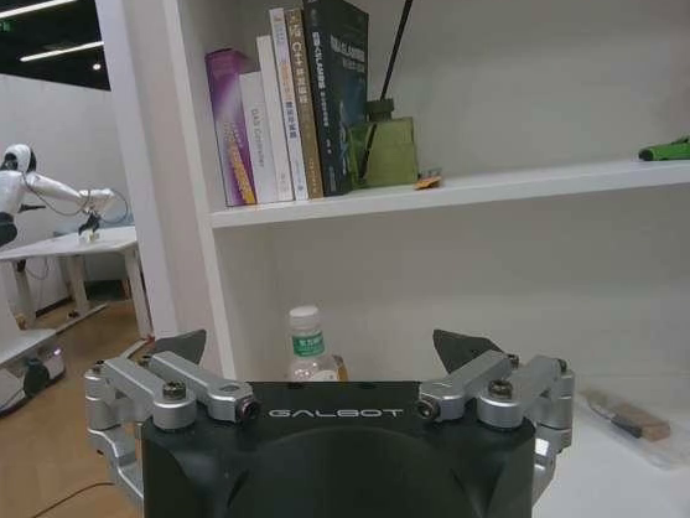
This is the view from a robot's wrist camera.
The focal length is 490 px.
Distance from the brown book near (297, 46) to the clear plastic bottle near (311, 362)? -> The distance is about 402 millimetres.
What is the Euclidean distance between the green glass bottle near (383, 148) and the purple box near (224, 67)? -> Straight line: 236 millimetres.
